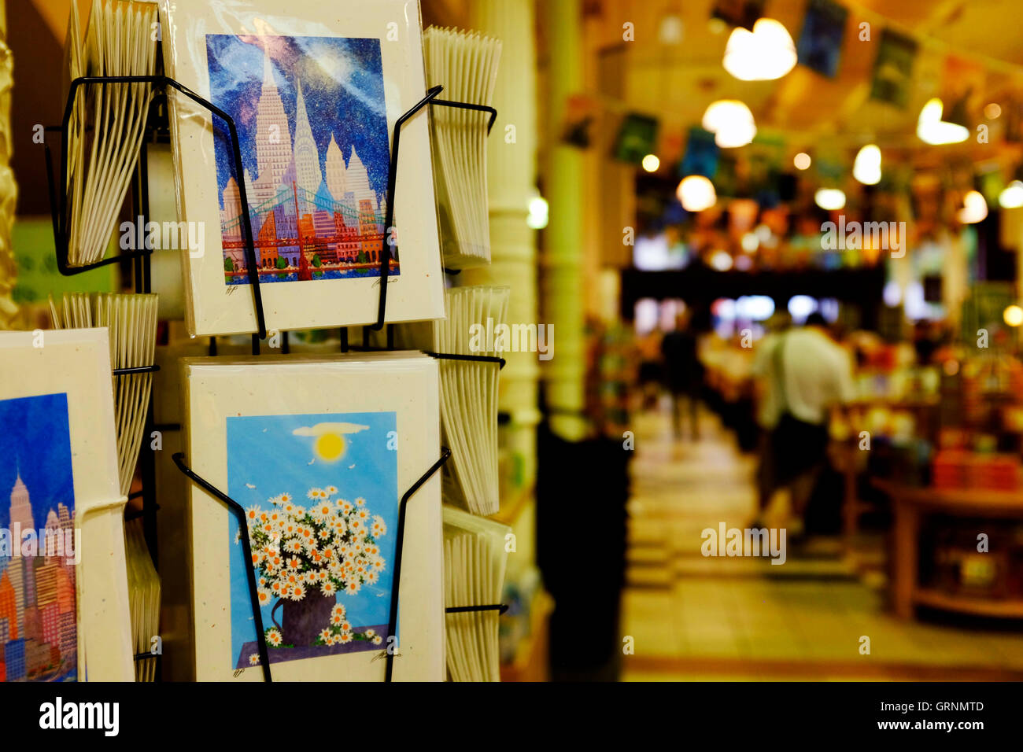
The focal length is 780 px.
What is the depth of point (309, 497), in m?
0.754
